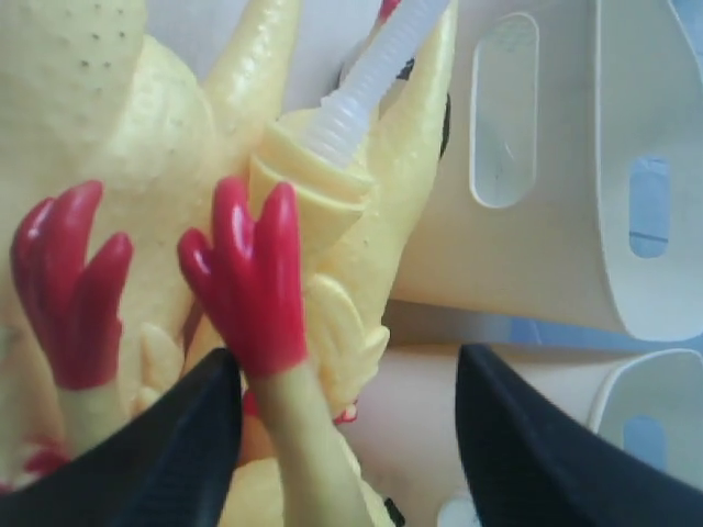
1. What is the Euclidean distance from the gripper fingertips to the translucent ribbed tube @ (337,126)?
7.4 cm
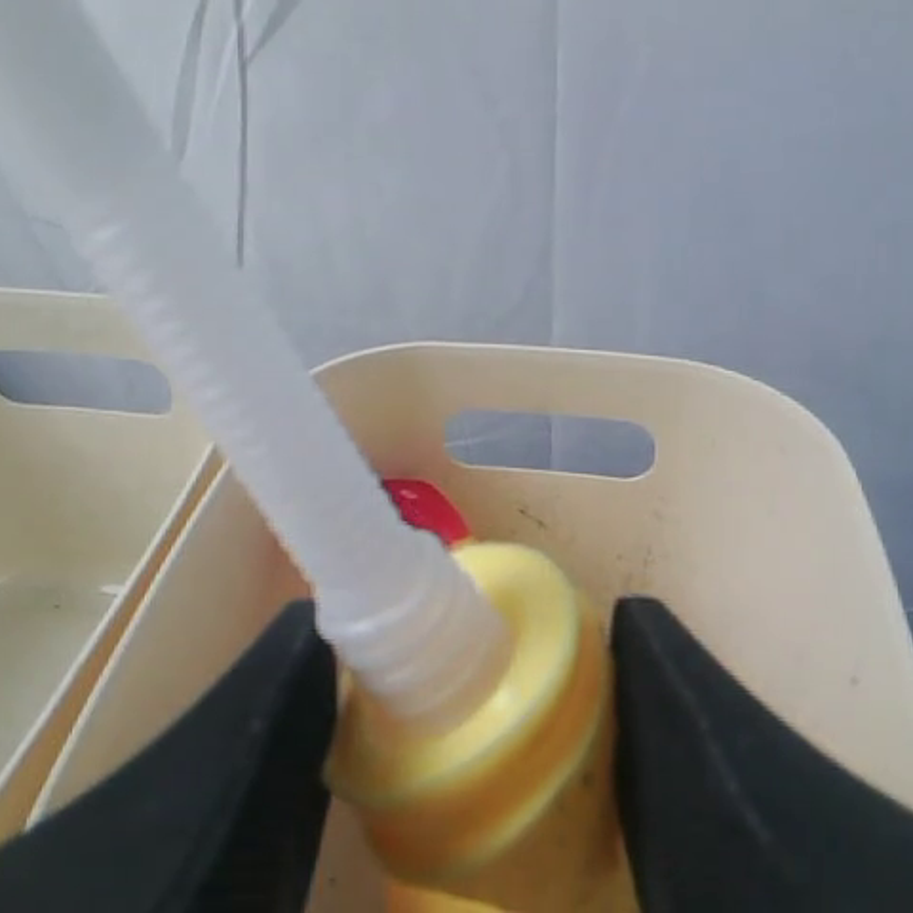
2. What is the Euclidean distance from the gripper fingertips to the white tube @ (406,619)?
2.2 cm
